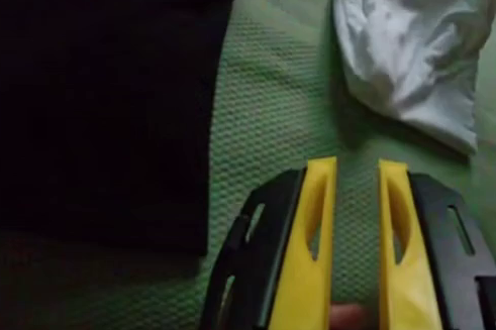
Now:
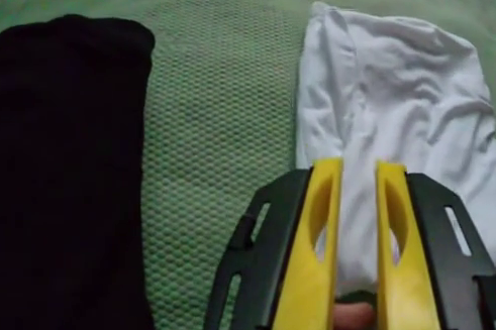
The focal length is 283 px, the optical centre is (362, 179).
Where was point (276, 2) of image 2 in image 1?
out of view
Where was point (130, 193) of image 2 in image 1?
out of view
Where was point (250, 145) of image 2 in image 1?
[313, 3]
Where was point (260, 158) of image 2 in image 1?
[319, 12]
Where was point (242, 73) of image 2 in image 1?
out of view
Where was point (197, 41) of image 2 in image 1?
out of view
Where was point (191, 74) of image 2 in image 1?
out of view
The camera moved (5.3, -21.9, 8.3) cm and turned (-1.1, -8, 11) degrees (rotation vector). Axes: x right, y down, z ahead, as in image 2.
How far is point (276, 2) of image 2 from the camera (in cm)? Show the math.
Same point in image 1: out of view, so can't triangulate
Estimated depth ~ 40.4 cm
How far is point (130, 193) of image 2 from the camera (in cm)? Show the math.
Same point in image 1: out of view, so can't triangulate
Estimated depth ~ 19.3 cm
